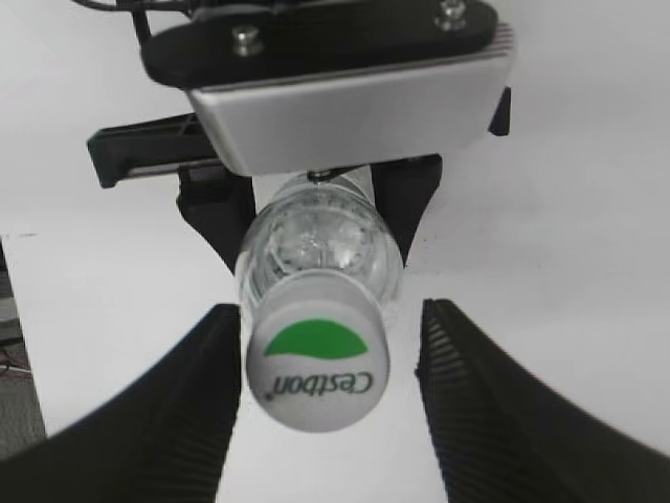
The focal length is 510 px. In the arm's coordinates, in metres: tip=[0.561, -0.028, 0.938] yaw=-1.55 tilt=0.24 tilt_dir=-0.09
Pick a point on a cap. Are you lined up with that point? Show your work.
Cap: at (315, 362)
Spot straight below the gripper: (332, 340)
Error right in the picture: about -0.004 m
Error up in the picture: about 0.001 m
Picture right, in the arm's axes = (cos(yaw), sin(yaw)) = (cos(-1.55), sin(-1.55)) = (0.021, -1.000)
Picture up, in the arm's axes = (-sin(yaw), cos(yaw)) = (1.000, 0.021)
Move = error right * picture right + error up * picture up = -0.004 * (0.021, -1.000) + 0.001 * (1.000, 0.021) = (0.001, 0.004) m
Target = tip + move = (0.561, -0.028) + (0.001, 0.004) = (0.562, -0.024) m
Length of the move = sqrt(0.001^2 + 0.004^2) = 0.004 m
Lined up (within 0.02 m)? 0.004 < 0.02, so yes
